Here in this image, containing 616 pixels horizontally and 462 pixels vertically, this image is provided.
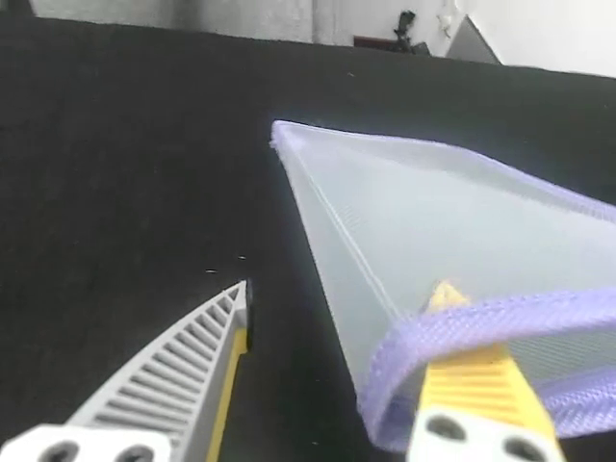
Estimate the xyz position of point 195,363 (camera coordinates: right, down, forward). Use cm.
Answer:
(-2.2, 3.0, 9.5)

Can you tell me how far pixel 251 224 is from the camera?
0.826 feet

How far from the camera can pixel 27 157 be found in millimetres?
258

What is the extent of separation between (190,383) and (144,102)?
0.258 meters

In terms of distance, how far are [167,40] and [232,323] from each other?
0.312 metres

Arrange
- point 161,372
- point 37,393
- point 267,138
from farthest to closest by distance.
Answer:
point 267,138
point 37,393
point 161,372

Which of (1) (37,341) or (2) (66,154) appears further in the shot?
(2) (66,154)

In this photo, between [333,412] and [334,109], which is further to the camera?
[334,109]

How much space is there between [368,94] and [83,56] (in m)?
0.218

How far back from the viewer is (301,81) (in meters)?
0.347

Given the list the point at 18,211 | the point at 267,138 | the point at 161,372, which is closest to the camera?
the point at 161,372

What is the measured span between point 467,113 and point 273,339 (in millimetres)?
251

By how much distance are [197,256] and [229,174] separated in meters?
0.064

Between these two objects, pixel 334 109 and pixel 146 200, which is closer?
pixel 146 200

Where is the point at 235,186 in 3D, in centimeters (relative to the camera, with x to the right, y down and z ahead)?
(-3.8, -2.4, 26.8)

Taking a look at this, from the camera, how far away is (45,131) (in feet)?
0.899

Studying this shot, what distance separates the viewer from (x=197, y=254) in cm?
23.3

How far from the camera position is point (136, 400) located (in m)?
0.082

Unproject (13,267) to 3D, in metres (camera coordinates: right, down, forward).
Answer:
(-0.138, 0.020, 0.214)

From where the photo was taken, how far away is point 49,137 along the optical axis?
27.1 centimetres

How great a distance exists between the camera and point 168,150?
278mm

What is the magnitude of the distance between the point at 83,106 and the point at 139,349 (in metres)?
0.181

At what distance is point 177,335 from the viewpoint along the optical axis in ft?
0.337
